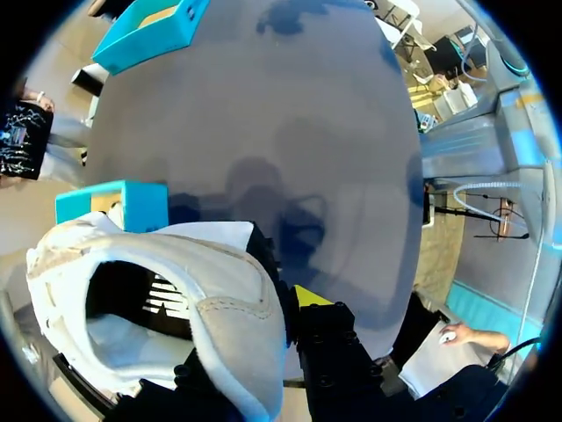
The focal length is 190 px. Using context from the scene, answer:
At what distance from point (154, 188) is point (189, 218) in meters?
0.096

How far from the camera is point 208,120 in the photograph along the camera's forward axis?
33.7cm

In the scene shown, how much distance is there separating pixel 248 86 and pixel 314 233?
0.355 m

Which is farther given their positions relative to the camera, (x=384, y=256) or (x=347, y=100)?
(x=384, y=256)

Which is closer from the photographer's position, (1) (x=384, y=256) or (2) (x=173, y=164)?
(2) (x=173, y=164)

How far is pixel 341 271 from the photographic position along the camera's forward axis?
39.5cm

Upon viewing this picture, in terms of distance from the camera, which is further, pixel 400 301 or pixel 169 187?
pixel 400 301

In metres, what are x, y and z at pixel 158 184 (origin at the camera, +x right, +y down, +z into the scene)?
(-0.263, -0.068, 0.340)

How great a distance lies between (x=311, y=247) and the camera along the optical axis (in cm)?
38.2

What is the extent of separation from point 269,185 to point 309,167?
0.091 m

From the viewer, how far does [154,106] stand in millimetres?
317

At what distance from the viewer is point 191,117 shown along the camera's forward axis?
0.332 m

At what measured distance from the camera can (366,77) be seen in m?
0.355

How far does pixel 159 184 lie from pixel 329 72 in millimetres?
480

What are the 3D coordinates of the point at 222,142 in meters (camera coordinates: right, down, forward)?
(-0.115, -0.147, 0.345)

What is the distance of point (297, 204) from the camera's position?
371 mm

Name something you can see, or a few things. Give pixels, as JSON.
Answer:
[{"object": "white shoe", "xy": [220, 300]}]

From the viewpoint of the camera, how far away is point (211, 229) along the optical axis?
115mm
